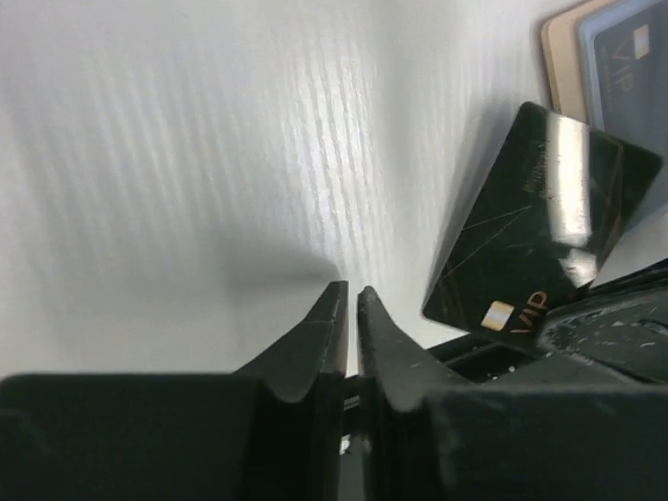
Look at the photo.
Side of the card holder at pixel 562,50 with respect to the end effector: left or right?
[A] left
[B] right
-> [B] right
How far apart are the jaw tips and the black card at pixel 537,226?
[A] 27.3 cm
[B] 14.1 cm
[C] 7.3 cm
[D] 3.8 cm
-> [C] 7.3 cm
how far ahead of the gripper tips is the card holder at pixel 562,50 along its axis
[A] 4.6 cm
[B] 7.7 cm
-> [B] 7.7 cm
